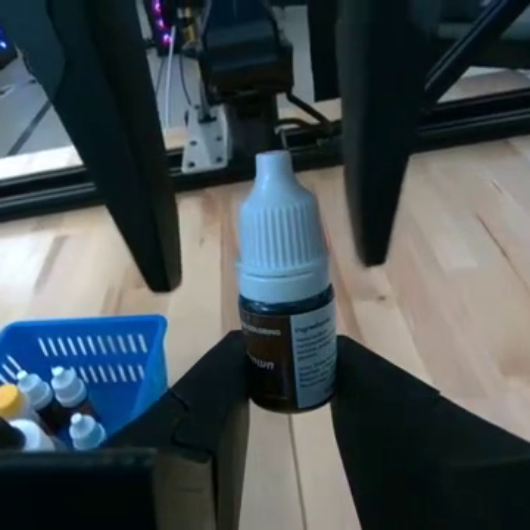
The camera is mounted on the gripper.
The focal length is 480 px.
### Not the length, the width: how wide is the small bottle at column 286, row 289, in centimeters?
1.6 cm

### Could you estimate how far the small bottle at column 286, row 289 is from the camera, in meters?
0.083 m

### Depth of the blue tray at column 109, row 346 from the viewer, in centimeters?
30.8 cm

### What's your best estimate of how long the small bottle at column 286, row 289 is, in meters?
0.048 m

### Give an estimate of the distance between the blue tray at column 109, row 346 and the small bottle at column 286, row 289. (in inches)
9.8 in

